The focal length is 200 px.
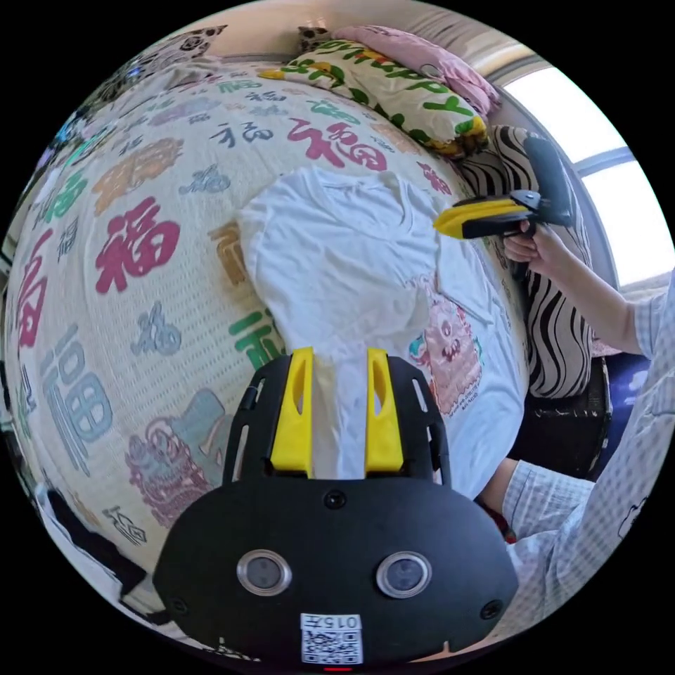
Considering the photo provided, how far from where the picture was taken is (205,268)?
187 mm

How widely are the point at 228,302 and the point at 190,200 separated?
0.584 feet

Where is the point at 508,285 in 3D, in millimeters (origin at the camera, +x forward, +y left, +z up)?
(574, -652, 232)

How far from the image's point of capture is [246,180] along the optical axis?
0.213 meters

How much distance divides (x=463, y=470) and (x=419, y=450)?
1.388ft

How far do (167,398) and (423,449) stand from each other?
23.5 cm

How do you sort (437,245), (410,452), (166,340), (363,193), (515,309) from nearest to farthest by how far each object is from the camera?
(410,452) → (166,340) → (363,193) → (437,245) → (515,309)

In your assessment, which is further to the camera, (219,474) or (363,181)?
(363,181)

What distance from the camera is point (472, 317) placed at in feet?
1.214

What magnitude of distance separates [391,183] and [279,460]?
0.468m

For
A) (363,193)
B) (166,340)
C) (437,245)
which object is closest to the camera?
(166,340)

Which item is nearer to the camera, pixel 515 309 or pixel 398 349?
pixel 398 349

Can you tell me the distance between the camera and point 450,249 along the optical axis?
0.365m

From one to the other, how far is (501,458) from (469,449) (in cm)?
22.7

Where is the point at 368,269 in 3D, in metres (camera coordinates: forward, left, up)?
(0.265, -0.041, 0.106)

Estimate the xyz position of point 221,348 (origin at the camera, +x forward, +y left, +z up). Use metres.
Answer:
(0.188, 0.126, -0.004)

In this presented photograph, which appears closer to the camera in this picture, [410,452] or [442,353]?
[410,452]

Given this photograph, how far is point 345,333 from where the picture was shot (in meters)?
0.242

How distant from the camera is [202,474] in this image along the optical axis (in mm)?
158

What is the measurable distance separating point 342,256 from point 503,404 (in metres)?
0.552

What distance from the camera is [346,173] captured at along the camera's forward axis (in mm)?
284

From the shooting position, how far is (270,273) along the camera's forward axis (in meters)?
0.211

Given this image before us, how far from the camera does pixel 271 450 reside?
2.55 inches
